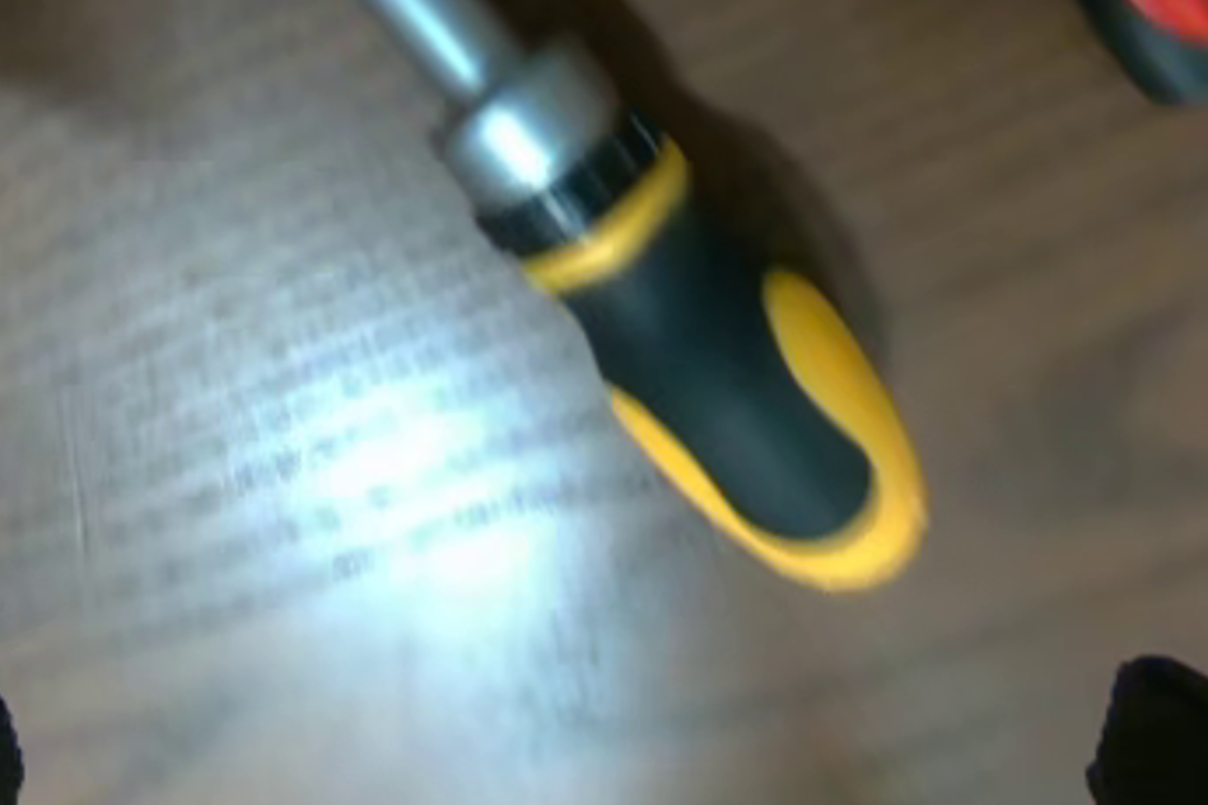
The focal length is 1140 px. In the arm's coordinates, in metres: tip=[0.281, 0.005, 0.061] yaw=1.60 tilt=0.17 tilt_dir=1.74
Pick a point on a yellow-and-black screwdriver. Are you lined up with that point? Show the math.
Yellow-and-black screwdriver: pixel (754, 411)
Going straight down, the gripper lands at: (461, 378)
Offset right in the picture ~ 0.033 m
Offset up in the picture ~ 0.007 m (measured in the arm's xy plane; from this camera angle, the point appears below the landing spot)
Picture right, in the arm's axes = (cos(yaw), sin(yaw)) = (cos(1.60), sin(1.60)) = (-0.029, 1.000)
Picture up, in the arm's axes = (-sin(yaw), cos(yaw)) = (-1.000, -0.029)
Move = offset right * picture right + offset up * picture up = 0.033 * (-0.029, 1.000) + 0.007 * (-1.000, -0.029) = (-0.008, 0.033) m
New position = tip + move = (0.281, 0.005) + (-0.008, 0.033) = (0.273, 0.038) m
Length of the move = sqrt((-0.008)**2 + 0.033**2) = 0.034 m
Lined up (within 0.02 m)? 0.034 >= 0.02, so no
